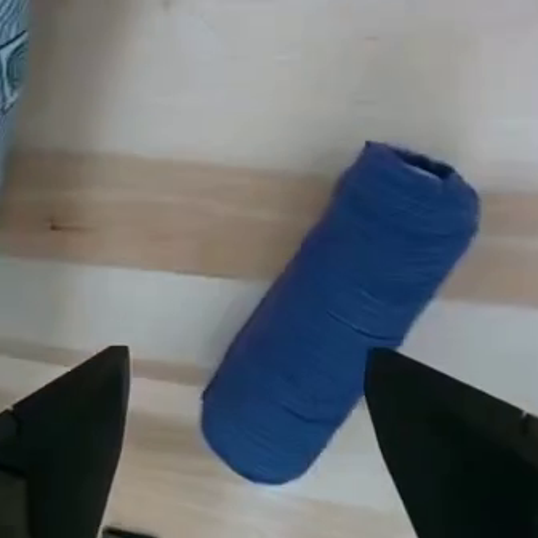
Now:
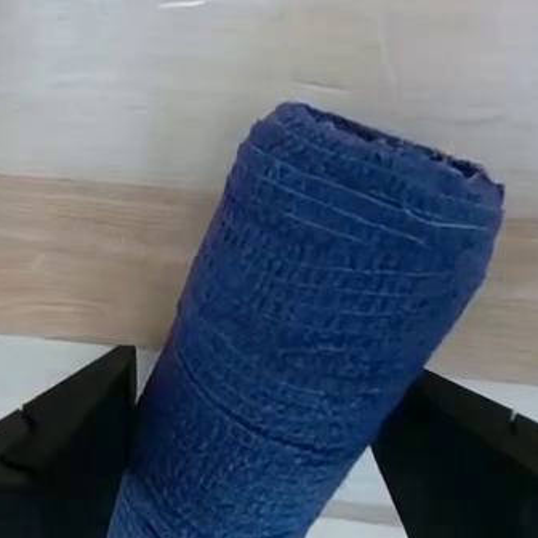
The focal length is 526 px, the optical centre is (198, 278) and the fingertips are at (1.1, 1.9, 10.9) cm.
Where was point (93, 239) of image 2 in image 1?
[212, 203]
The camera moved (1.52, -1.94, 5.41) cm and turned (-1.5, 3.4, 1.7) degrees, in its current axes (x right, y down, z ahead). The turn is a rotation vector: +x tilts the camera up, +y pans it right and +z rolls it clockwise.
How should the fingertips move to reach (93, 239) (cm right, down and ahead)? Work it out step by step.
Match in image 1: (212, 203)
Lens distortion: small
Without the rotation = (212, 203) rotated by (1.5, -3.4, -1.7) degrees = (178, 189)
Parallax in x = 178 - 93 = 85 px
Pixels from centre = 178 - 198 = -20 px
Depth = (focal length * move right - pixels from centre * move ahead) / parallax = (526 * 1.52 - (-20) * 5.41) / 85 = (799.52 - (-108.2)) / 85 = 907.72 / 85 = 10.7 cm
Right of the camera = (x - centre x) * depth / focal length = (93 - 198) * 10.7 / 526 = -2.1 cm
Down from the camera = (y - centre y) * depth / focal length = (239 - 278) * 10.7 / 526 = -0.8 cm
From the fingertips = (right, down, depth) - fingertips = (-2.1, -0.8, 10.7) - (1.1, 1.9, 10.9) = (-3.2, -2.7, -0.2) cm
If I closed now, would that point be between the fingertips? no
